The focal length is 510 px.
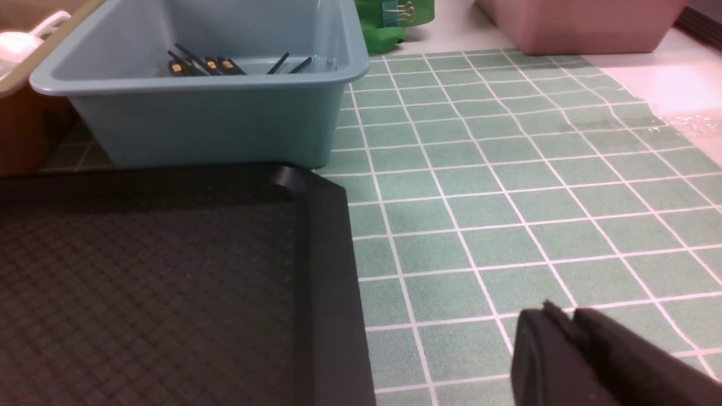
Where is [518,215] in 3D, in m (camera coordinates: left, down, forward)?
(-0.105, 0.002, 0.367)

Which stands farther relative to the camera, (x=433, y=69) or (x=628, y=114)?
(x=433, y=69)

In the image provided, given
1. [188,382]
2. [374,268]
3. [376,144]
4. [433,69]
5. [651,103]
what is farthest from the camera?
[433,69]

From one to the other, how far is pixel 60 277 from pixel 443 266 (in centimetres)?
23.6

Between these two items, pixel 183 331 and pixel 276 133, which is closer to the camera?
pixel 183 331

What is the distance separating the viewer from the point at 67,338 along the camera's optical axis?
0.909 ft

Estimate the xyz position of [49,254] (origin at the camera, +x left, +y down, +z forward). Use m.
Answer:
(0.207, 0.027, 0.331)

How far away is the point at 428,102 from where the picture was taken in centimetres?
51.5

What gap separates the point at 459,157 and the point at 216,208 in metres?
0.200

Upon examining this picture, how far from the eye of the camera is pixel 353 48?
381 mm

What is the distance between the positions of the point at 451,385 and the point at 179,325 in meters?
0.150

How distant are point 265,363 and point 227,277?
71 mm

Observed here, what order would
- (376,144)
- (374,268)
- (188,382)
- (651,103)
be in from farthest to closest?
(651,103)
(376,144)
(374,268)
(188,382)

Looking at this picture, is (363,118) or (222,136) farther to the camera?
(363,118)

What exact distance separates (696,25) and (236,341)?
0.697 meters

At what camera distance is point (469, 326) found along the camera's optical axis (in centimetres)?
28.8

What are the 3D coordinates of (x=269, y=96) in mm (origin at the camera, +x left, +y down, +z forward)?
(69, -79, 348)

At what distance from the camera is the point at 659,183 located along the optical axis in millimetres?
396

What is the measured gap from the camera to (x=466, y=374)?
10.35 inches

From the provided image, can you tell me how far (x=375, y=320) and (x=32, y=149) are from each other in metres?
0.307

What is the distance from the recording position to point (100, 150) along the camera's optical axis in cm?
43.8

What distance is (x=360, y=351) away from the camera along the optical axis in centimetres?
24.0

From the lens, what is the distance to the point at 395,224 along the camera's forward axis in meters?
0.361
